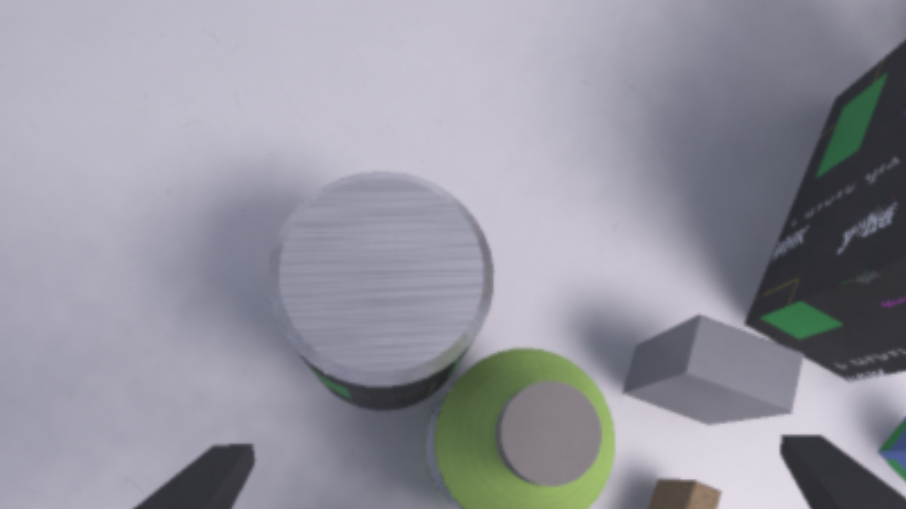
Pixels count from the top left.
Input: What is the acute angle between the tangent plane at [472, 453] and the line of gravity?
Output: about 35 deg
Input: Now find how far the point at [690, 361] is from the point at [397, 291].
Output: about 11.8 centimeters
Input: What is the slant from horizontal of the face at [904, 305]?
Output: about 90 deg
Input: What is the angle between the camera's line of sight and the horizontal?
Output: about 73 deg
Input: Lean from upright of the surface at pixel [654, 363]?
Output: about 0 deg
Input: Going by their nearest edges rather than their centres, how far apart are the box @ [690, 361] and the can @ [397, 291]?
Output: about 8.0 centimeters
